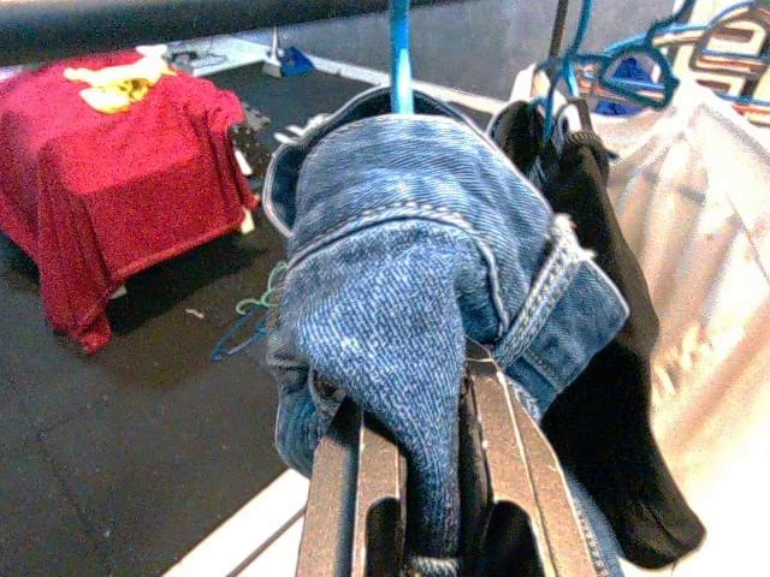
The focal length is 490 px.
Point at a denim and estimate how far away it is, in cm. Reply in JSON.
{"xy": [424, 245], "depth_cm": 8.7}
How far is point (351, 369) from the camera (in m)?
0.07
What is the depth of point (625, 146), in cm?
39.4
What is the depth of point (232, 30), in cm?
15.2
